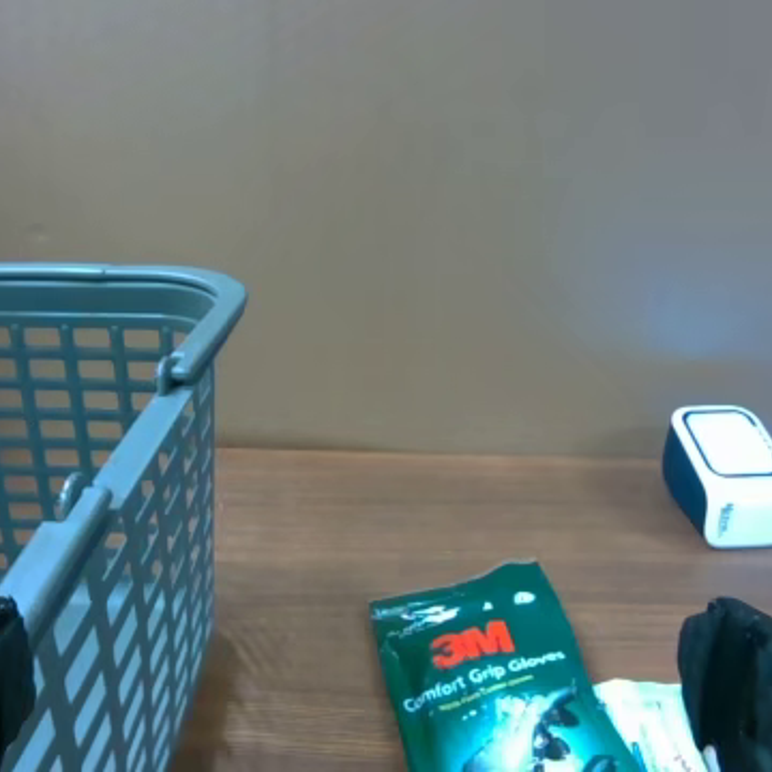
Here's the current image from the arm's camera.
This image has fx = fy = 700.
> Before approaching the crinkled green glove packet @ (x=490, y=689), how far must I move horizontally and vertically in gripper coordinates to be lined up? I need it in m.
0.08 m to the right / 0.30 m down
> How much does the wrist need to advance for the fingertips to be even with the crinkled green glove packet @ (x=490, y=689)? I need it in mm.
roughly 248 mm
